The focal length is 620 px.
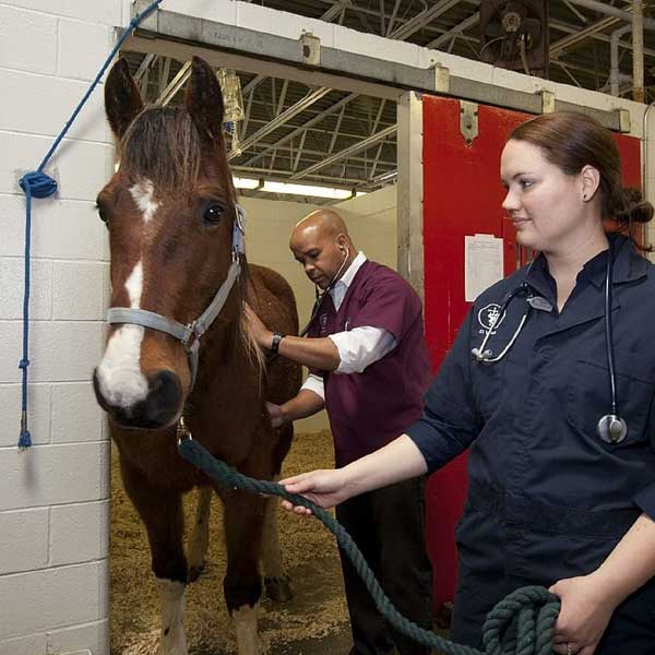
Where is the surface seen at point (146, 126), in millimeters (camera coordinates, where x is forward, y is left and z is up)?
(1329, 386, 430)

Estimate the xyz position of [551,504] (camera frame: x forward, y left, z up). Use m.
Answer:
(0.99, -0.36, -0.28)

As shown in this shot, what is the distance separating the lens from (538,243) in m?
1.08

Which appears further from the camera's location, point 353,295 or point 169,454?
point 353,295

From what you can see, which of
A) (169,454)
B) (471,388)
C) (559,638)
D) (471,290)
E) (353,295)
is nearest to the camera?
(559,638)

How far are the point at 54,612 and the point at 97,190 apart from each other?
1277 mm

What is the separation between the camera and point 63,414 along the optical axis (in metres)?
1.88

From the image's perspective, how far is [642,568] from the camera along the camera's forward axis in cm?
88

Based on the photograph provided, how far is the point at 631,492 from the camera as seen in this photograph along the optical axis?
96 centimetres

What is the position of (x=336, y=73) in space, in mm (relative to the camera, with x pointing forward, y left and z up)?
(2258, -34, 921)

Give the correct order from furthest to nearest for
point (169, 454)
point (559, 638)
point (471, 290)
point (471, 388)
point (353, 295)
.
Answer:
point (471, 290), point (353, 295), point (169, 454), point (471, 388), point (559, 638)

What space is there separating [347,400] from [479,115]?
136 centimetres

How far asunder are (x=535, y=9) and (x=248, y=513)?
2.61 m

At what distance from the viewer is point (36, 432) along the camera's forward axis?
6.04ft

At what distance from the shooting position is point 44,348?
72.9 inches

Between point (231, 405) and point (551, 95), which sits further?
point (551, 95)

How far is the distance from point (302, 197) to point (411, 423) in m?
8.34

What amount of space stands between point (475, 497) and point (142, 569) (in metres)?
2.14

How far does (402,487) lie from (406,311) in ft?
1.78

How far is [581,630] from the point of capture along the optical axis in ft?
2.92

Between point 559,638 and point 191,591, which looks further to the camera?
point 191,591

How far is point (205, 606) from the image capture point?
8.28ft

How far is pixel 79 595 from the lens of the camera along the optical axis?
1886mm
